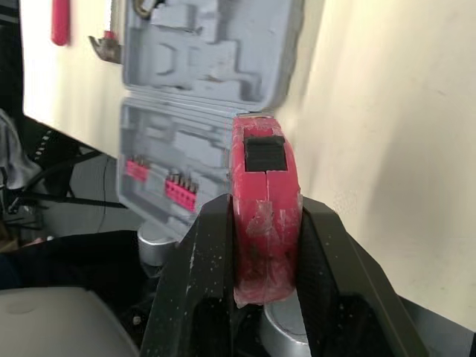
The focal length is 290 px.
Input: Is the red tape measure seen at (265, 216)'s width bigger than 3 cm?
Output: No
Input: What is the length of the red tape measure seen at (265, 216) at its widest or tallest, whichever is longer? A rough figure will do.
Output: Approximately 6 cm
